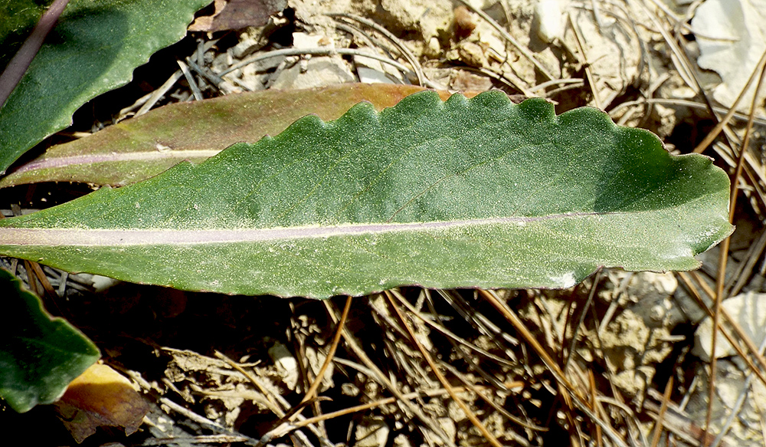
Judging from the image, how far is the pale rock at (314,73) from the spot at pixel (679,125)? about 73 mm
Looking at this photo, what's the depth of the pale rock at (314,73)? about 124 mm
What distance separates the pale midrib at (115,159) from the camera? about 110 mm
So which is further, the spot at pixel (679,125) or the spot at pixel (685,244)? the spot at pixel (679,125)
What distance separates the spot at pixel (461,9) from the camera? about 131 mm
